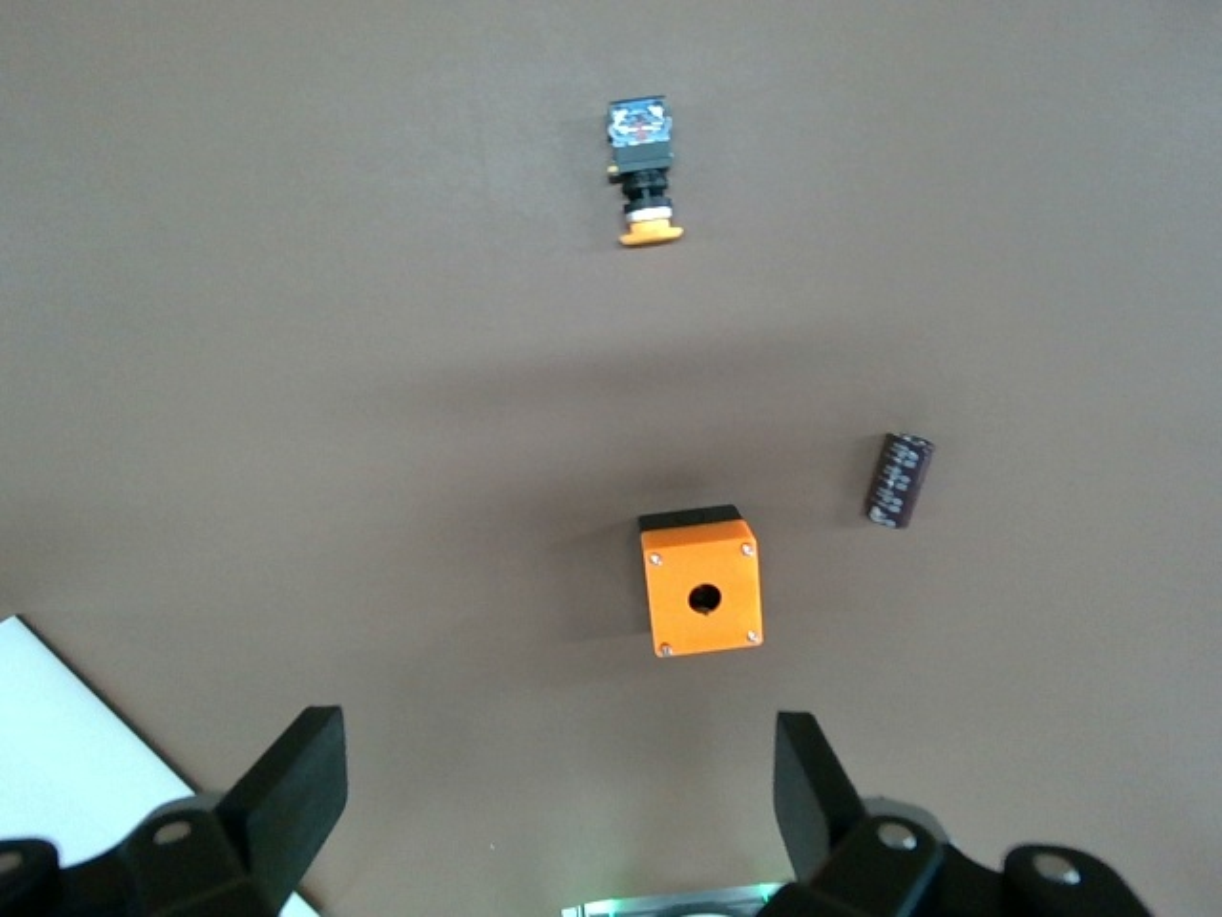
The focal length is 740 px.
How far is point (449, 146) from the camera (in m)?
0.45
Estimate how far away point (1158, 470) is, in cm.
53.3
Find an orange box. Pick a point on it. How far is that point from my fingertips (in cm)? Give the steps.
Where the fingertips would meet: pixel (567, 730), depth ≈ 16.4 cm
Orange box: pixel (697, 553), depth ≈ 47.0 cm
Ahead = object depth - fingertip depth = 47.0 - 16.4 = 30.6 cm
Right of the fingertips ≈ 6.3 cm
Down from the fingertips ≈ -0.2 cm
Straight-line distance = √(ahead² + right² + down²) = √(30.6² + 6.3² + (-0.2)²) = 31.2 cm
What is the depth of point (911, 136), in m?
0.46
